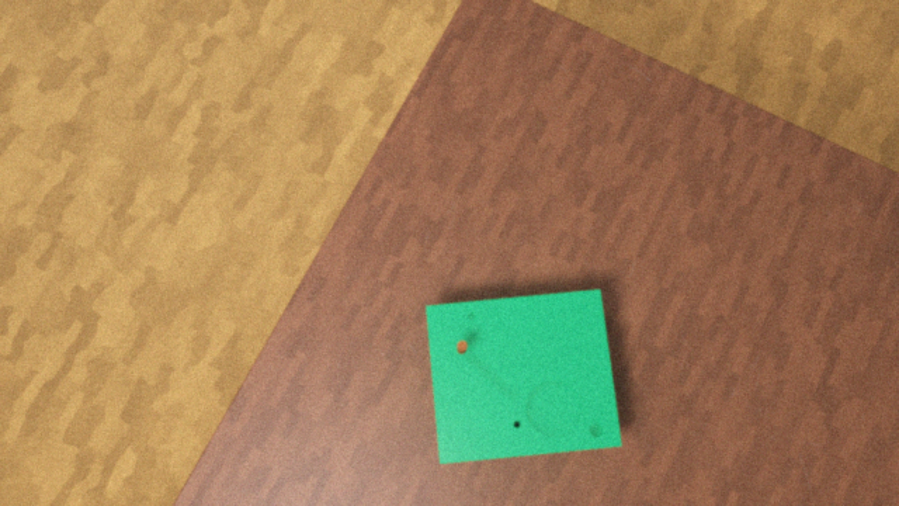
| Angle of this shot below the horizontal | 78 degrees |
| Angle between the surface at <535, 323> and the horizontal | 0 degrees |
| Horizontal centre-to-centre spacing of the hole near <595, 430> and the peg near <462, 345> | 14 cm |
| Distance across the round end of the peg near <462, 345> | 1 cm |
